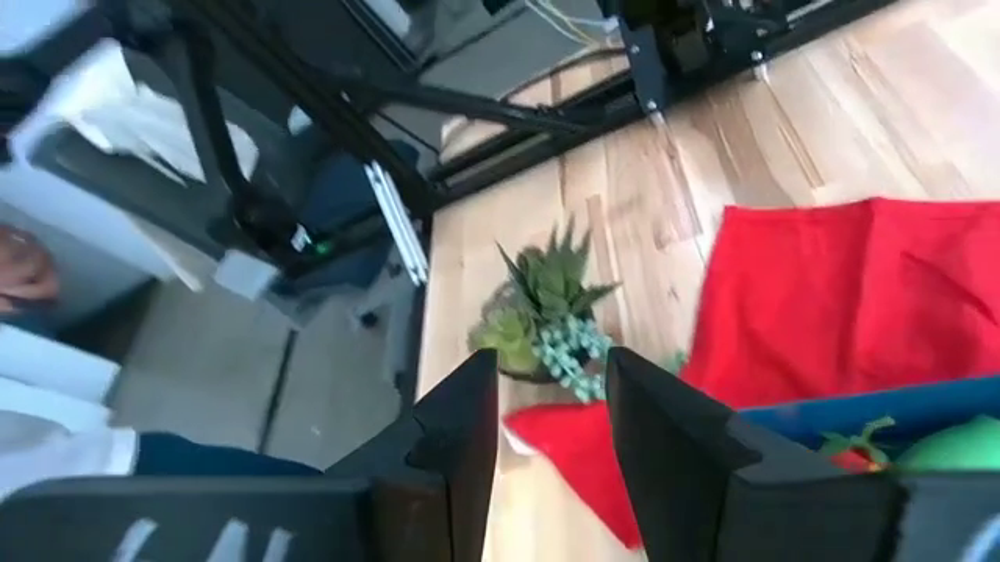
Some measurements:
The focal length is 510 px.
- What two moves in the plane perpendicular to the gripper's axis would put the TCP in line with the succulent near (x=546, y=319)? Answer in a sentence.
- The alignment correction needed for the succulent near (x=546, y=319) in the tool frame is 1.6 cm right and 10.8 cm down.
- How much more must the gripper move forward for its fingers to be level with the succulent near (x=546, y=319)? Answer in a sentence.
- Depth-wise, along the approach, the succulent near (x=546, y=319) lies in front of the fingers by 25.9 cm.
